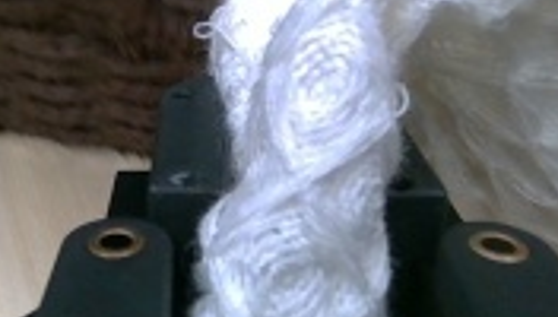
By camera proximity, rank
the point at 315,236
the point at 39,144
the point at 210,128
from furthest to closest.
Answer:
the point at 39,144 → the point at 210,128 → the point at 315,236

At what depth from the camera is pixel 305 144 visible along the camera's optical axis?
0.069m

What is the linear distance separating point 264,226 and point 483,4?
0.035 metres

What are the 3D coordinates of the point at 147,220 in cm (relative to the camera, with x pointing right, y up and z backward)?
(-1.6, -0.7, -8.1)

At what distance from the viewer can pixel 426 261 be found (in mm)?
82

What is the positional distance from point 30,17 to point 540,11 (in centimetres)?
11.6

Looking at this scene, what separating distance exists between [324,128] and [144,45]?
10.0 cm

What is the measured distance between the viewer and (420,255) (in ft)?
0.270

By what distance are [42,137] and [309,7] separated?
16.3 centimetres

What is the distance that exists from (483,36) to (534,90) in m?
0.011

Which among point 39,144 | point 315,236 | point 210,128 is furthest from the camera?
point 39,144

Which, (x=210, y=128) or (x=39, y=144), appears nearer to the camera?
(x=210, y=128)

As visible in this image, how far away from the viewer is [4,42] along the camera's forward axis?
0.543 feet

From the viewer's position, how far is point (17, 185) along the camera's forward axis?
208mm

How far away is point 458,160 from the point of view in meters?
0.107

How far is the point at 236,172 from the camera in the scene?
82mm

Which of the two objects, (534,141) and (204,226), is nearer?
(204,226)

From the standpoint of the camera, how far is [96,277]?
0.220ft

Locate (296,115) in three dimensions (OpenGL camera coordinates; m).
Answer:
(0.002, 0.004, -0.070)

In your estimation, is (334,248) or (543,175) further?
(543,175)

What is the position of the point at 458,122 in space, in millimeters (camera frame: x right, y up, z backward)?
(25, 5, -100)

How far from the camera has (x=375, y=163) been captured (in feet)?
0.232

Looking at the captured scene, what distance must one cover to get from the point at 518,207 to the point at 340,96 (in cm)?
5.0
